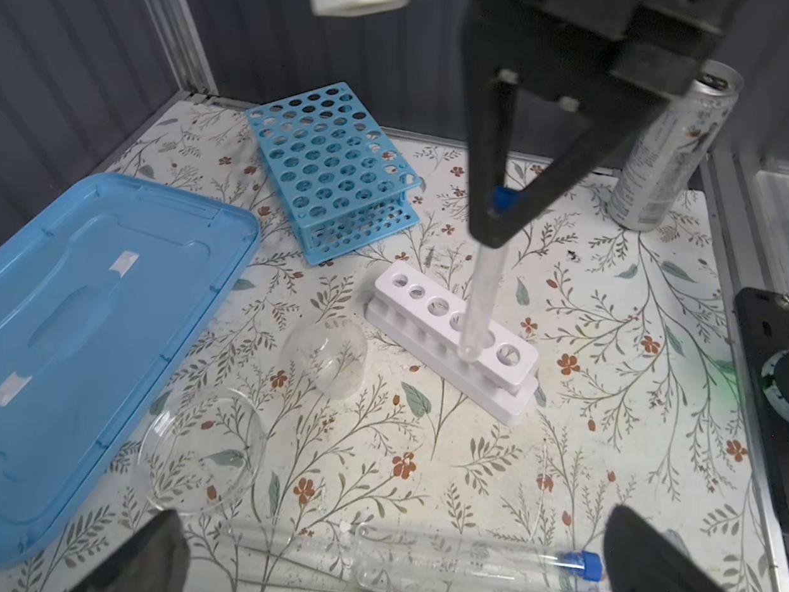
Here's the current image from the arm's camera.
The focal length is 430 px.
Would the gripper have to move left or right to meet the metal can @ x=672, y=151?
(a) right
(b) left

(a) right

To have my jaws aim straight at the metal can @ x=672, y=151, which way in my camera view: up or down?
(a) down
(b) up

(b) up

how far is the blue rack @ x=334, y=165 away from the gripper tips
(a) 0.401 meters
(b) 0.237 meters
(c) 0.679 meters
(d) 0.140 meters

(a) 0.401 meters

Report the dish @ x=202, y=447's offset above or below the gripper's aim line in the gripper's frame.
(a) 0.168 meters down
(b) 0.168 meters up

(a) 0.168 meters down

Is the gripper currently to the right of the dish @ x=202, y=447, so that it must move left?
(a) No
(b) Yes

(b) Yes

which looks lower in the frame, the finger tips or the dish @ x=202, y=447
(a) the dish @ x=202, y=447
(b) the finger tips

(b) the finger tips

